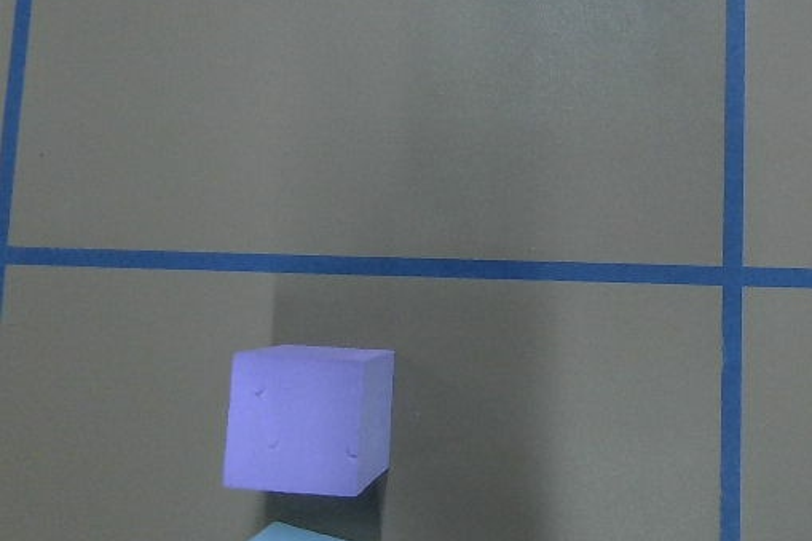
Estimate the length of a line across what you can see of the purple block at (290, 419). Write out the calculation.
Physical size ≈ 7.7 cm
Endpoints: (228, 416), (389, 424)
Size in pixels = √((389 - 228)² + (424 - 416)²) = 161 px
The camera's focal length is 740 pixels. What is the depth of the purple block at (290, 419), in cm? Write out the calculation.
Distance = focal length · physical size / size in pixels = 740 · 7.7 / 161 = 35.4 cm
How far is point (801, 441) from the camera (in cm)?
36.7
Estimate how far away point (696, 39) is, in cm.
39.0
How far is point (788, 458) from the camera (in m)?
0.366
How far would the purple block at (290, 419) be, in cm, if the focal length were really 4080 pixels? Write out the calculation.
Distance = focal length · physical size / size in pixels = 4080 · 7.7 / 161 = 195.1 cm
